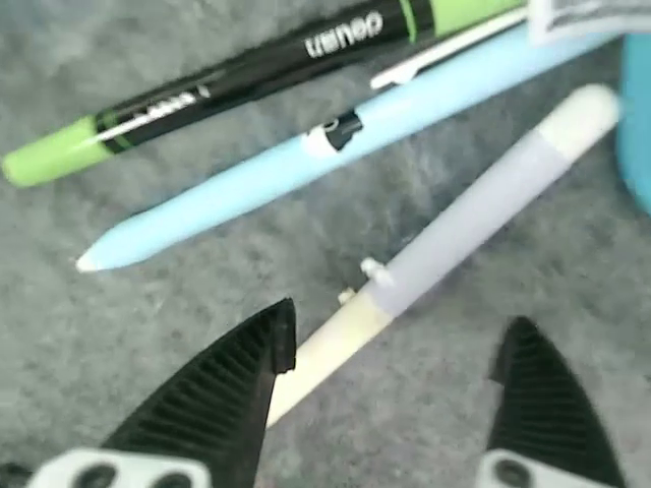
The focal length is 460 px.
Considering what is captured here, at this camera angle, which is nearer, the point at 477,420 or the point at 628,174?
the point at 628,174

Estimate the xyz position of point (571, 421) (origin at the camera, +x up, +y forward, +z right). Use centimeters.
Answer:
(-3.4, 8.7, 4.7)

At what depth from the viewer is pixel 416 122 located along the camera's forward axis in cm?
10.5

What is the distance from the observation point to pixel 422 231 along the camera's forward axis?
0.122 meters

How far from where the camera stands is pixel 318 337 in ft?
0.454

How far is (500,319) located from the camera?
0.135m

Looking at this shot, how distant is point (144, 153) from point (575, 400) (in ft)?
0.364

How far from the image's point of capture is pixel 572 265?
0.125 m

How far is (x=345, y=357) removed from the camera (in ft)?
0.453

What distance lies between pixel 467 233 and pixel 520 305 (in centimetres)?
3.2

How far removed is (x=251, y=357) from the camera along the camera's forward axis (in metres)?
0.108

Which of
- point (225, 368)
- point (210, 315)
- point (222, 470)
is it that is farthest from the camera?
point (210, 315)

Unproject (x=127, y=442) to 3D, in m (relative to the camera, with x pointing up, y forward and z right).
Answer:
(-0.035, 0.079, -0.033)

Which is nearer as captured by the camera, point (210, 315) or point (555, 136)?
point (555, 136)

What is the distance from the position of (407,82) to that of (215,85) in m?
0.043

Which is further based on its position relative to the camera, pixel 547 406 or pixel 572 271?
pixel 572 271

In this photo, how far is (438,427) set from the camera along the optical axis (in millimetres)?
160

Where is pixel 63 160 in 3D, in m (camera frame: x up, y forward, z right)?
(0.019, 0.112, -0.062)

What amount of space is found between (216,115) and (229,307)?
0.057 metres

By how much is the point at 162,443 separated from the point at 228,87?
0.073 m

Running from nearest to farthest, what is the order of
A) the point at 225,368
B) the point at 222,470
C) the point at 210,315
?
the point at 222,470
the point at 225,368
the point at 210,315

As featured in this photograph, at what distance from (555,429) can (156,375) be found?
0.393 ft

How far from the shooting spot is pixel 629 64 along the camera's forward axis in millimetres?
100
